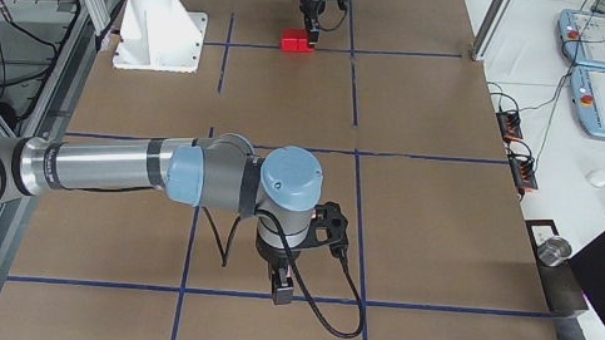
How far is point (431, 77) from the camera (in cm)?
140.2
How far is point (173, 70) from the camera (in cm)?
140.6
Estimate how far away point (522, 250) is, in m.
1.08
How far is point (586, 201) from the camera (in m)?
1.27
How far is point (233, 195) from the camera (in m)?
0.57
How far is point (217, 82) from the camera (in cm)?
139.0
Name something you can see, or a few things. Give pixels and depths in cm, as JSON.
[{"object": "metal cup", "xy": [553, 252], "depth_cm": 108.5}, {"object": "brown paper mat", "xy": [163, 339], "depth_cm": 96.5}]
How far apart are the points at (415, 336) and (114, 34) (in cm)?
120.8
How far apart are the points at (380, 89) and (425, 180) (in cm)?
32.5
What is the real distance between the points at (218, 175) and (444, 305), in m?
0.69
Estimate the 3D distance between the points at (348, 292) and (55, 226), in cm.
70.9
